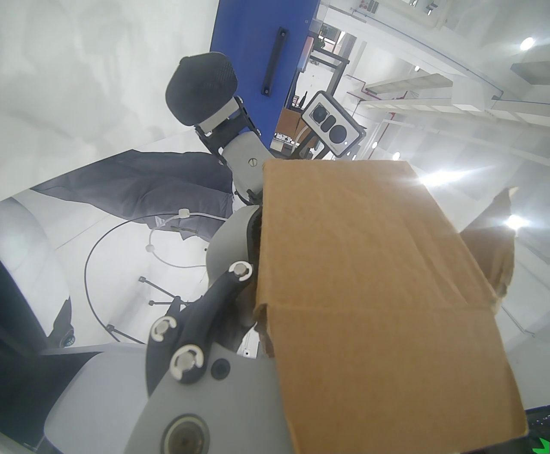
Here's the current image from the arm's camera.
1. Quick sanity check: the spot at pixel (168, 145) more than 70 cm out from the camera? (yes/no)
yes
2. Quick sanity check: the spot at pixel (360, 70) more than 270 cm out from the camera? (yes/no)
yes
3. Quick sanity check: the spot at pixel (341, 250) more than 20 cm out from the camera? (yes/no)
no
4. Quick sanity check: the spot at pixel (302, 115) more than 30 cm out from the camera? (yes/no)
no
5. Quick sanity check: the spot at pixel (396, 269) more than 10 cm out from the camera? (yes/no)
no
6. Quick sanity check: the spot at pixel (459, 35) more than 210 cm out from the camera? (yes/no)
yes
